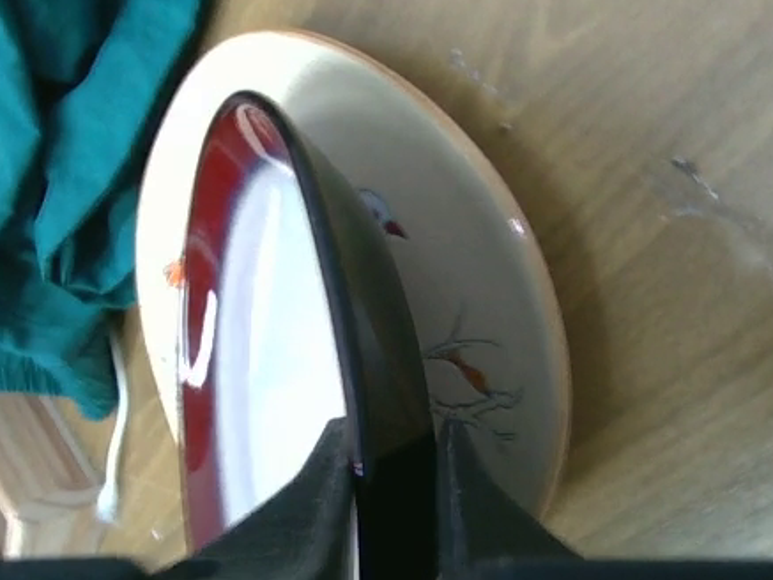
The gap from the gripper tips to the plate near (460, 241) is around 0.065 m.
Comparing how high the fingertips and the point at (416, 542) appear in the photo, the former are higher.
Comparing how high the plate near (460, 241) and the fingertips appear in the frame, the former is higher.
